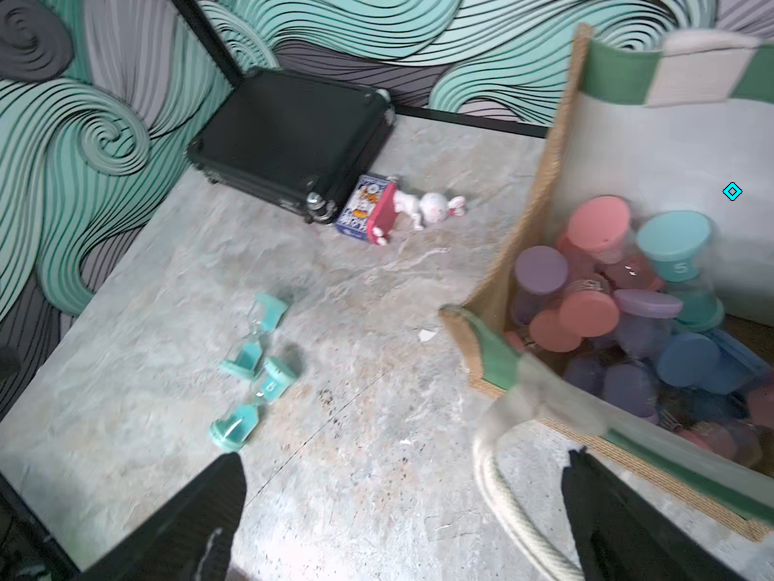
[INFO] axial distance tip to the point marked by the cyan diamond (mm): 146
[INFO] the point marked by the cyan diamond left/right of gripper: right
